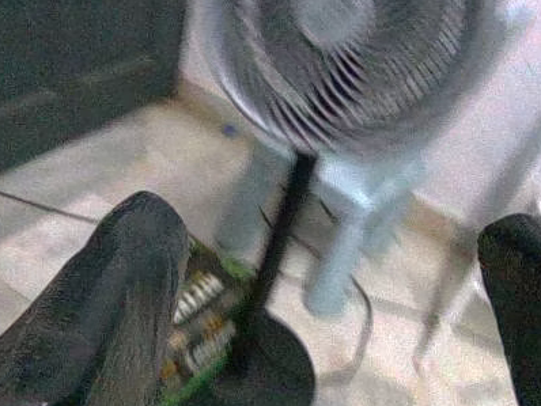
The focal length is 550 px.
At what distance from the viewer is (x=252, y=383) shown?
91.6 centimetres

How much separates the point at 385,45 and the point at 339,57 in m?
0.040

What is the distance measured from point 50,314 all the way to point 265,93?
0.459 meters

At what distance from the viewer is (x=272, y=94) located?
51.0 cm

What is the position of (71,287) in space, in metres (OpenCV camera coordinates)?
(-0.025, 0.011, 0.071)

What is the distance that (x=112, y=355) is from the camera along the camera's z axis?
6.5 cm

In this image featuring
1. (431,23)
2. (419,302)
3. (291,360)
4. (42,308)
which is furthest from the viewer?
(419,302)

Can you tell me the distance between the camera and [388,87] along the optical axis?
48.0 centimetres

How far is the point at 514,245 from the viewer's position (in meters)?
0.088

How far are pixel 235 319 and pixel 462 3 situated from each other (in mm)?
584

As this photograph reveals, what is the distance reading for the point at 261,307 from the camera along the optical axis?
2.673 ft

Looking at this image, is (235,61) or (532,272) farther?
(235,61)

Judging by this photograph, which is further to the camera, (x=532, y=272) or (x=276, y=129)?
(x=276, y=129)

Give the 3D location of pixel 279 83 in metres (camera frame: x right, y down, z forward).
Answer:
(0.009, -0.110, 0.509)

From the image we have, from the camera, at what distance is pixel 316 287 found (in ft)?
3.517

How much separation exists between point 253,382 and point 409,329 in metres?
0.366

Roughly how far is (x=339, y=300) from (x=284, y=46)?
68.0 centimetres

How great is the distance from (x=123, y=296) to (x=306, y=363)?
940mm

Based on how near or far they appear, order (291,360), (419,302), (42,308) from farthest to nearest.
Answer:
(419,302), (291,360), (42,308)

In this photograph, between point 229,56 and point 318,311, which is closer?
point 229,56

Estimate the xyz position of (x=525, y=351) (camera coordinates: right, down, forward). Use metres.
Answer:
(0.039, 0.023, 0.083)

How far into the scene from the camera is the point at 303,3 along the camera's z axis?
18.52 inches

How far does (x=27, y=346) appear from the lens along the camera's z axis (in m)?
0.062
